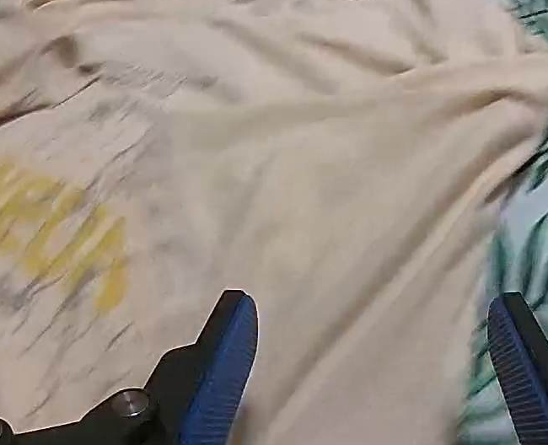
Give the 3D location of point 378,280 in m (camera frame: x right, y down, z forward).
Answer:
(0.035, 0.020, 0.177)

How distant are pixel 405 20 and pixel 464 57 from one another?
49 mm

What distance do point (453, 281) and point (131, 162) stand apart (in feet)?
0.527

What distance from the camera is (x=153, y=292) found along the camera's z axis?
0.656ft

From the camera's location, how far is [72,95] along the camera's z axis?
0.305m

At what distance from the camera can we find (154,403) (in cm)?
8.3

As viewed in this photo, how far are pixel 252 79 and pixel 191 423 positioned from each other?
21.6 cm

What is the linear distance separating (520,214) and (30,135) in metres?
0.263

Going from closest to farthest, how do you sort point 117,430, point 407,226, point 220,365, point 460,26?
point 117,430, point 220,365, point 407,226, point 460,26

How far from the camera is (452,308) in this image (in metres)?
0.169

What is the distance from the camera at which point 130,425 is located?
0.256 ft

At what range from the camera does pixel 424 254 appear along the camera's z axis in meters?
0.181

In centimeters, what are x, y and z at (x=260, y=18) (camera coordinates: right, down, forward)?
(-1.1, -12.1, 30.3)

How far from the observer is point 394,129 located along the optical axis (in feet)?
0.724

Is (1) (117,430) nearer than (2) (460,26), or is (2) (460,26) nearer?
(1) (117,430)

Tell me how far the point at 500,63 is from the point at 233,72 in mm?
139

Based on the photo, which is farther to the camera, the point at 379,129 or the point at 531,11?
the point at 531,11

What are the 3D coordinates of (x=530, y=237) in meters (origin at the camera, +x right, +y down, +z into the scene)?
(0.097, 0.007, 0.186)

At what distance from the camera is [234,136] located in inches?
9.64

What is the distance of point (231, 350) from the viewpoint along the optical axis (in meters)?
0.105

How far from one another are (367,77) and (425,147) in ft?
0.196

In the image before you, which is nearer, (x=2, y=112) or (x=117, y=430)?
(x=117, y=430)

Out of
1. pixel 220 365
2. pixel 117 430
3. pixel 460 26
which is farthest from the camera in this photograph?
pixel 460 26
